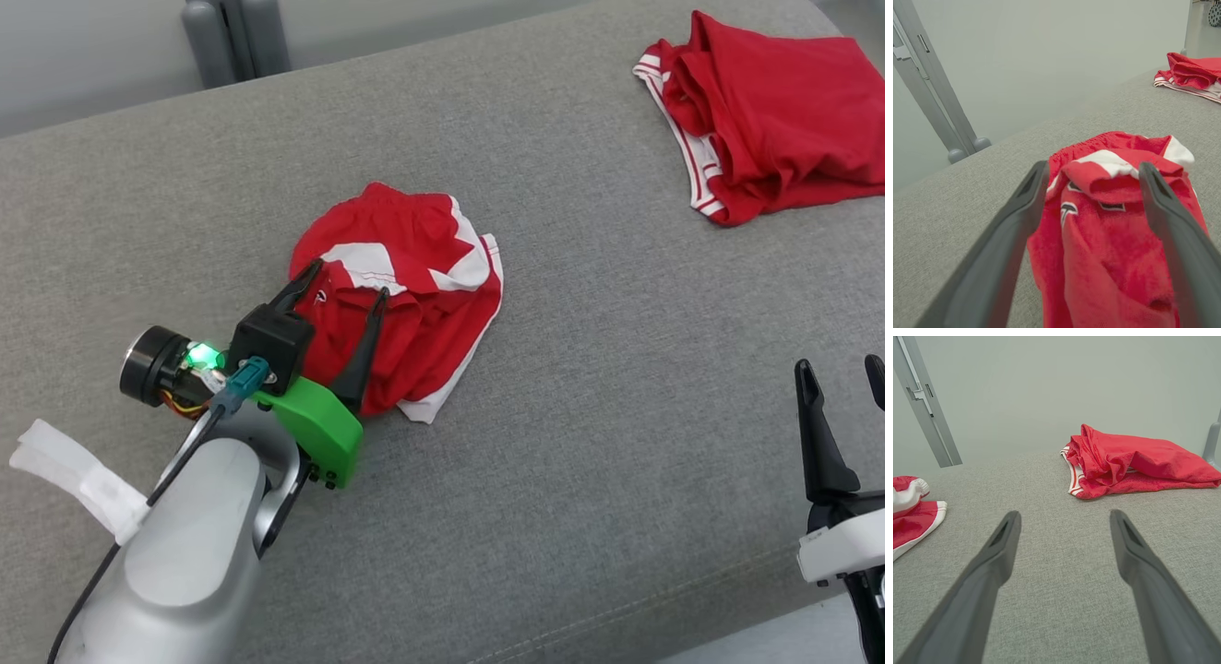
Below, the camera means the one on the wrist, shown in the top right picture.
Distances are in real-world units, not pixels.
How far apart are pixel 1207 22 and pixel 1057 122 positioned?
9.565 feet

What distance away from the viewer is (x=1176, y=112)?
0.316 m

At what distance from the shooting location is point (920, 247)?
22.4 centimetres

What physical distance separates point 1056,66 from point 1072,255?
0.657 metres

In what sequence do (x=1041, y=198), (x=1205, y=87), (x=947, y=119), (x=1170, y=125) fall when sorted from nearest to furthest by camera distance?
1. (x=1041, y=198)
2. (x=1170, y=125)
3. (x=1205, y=87)
4. (x=947, y=119)

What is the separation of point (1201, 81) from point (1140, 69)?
1.874 feet

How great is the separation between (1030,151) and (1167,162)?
0.207 m

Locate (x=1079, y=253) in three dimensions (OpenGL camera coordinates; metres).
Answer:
(0.009, -0.034, -0.084)

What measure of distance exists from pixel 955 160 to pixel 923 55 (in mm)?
264

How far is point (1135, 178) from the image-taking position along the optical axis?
0.341 feet

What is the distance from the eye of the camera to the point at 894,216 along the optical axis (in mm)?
268

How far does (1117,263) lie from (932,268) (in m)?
0.179

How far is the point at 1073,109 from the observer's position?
0.396m

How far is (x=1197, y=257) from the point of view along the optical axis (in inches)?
2.33

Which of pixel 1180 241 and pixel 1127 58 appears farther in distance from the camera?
pixel 1127 58

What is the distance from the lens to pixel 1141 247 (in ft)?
0.320

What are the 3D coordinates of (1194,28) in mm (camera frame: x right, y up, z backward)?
(1424, 1410, -2067)

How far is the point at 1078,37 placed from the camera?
647mm

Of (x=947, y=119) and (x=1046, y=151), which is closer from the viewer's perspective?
(x=1046, y=151)

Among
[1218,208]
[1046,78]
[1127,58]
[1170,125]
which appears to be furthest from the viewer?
[1127,58]

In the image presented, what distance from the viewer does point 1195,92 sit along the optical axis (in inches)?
13.70

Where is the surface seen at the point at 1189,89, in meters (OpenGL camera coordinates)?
(0.234, 0.132, -0.360)

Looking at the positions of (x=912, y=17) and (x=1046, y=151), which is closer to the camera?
(x=1046, y=151)
